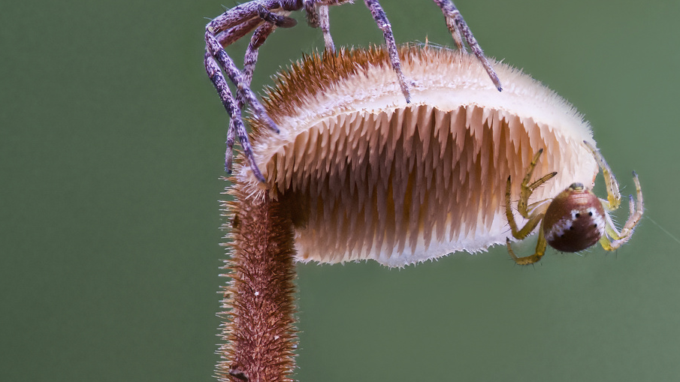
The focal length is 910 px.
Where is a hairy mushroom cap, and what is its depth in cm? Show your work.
Location: (409, 153)
Edges: (244, 170), (592, 141)
Span in pixels = sqrt((592 - 244)^2 + (170 - 141)^2) = 349 px
Physical span ≈ 1.4 cm
Distance from the camera = focal length * physical span / span in pixels = 910 * 1.4 / 349 = 3.7 cm
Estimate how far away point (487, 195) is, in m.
0.040
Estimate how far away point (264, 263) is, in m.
0.034
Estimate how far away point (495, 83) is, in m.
0.032
